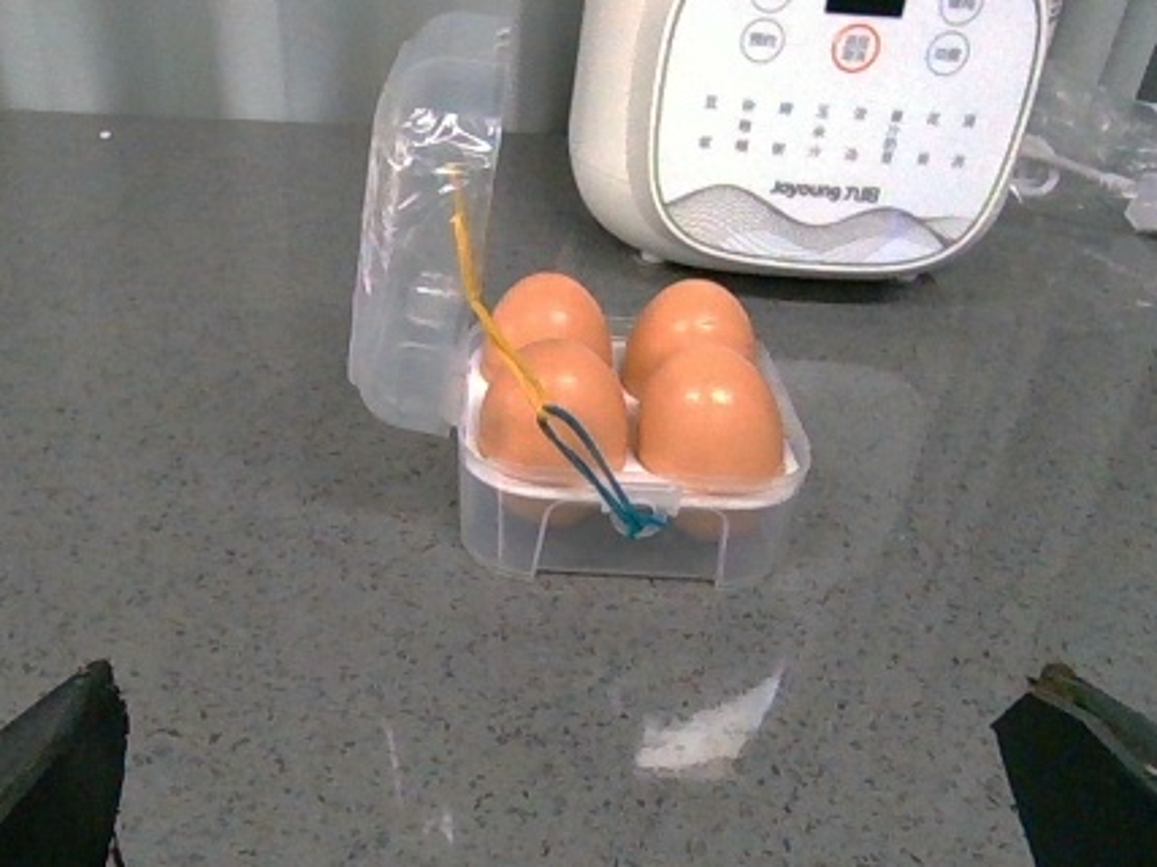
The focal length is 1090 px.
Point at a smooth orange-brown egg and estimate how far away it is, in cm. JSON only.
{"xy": [689, 312], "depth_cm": 33.3}
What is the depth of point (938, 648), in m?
0.295
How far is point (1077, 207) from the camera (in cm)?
62.0
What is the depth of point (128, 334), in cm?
43.6
